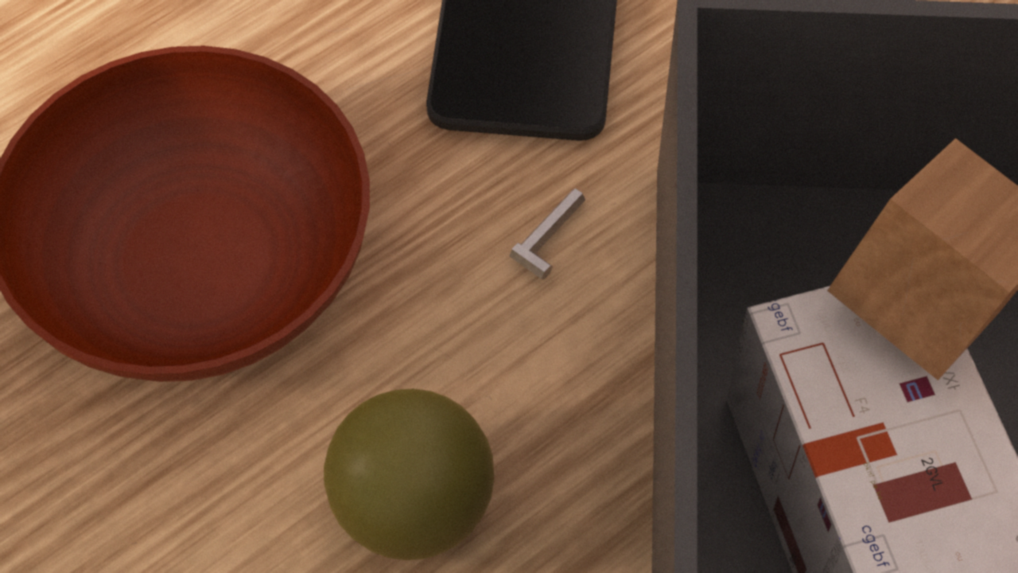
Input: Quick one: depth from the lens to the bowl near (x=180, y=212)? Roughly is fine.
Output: 73 cm.
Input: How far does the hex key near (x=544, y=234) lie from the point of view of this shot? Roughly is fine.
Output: 72 cm.
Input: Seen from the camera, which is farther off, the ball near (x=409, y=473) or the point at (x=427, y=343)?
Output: The point at (x=427, y=343).
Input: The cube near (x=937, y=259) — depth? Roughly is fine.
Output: 57 cm.
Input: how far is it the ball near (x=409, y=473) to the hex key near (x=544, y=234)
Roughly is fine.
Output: 15 cm.
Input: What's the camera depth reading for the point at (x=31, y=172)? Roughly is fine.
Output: 71 cm.
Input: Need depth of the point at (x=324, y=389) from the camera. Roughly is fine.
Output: 69 cm.
